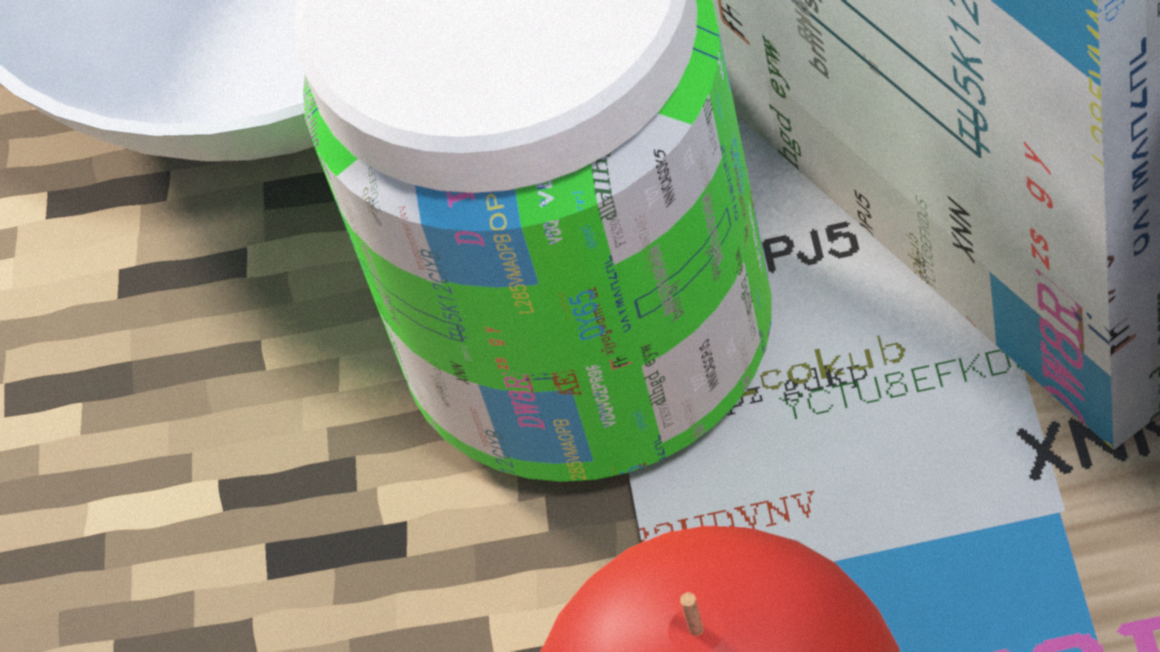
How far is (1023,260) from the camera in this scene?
0.53 meters

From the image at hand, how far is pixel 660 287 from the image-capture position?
52.3 cm

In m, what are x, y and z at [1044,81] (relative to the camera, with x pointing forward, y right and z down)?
(0.481, 0.078, -0.041)

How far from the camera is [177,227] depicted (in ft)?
2.06

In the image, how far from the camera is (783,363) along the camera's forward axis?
57.8cm

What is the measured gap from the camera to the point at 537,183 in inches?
19.39

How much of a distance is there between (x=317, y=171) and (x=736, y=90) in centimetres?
9.6

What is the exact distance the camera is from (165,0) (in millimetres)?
664

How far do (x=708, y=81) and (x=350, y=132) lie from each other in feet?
0.21

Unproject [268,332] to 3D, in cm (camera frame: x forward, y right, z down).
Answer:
(60.8, -6.6, 0.1)

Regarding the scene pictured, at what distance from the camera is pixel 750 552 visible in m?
0.49

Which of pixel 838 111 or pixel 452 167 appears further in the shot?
pixel 838 111

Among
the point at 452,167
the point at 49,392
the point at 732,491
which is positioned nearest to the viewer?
the point at 452,167

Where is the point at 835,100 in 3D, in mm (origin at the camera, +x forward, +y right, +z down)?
(564, 50, -44)

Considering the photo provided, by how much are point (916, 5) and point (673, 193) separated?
54 millimetres

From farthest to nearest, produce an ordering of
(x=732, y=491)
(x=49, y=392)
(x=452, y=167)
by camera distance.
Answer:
(x=49, y=392)
(x=732, y=491)
(x=452, y=167)

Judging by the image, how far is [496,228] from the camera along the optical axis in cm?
49.7

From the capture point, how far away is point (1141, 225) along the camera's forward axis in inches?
19.80

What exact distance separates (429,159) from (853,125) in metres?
0.11

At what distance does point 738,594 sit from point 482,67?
0.10m

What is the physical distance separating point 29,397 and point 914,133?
200 millimetres

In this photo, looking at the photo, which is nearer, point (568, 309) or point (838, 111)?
point (568, 309)

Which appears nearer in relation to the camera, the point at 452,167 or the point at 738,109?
the point at 452,167
